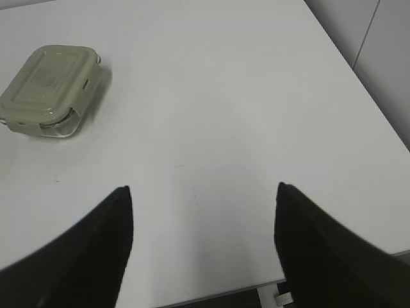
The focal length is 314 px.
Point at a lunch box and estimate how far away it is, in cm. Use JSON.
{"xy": [50, 90], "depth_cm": 39.4}
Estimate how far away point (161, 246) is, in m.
0.335
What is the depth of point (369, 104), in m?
0.432
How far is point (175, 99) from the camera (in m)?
0.459
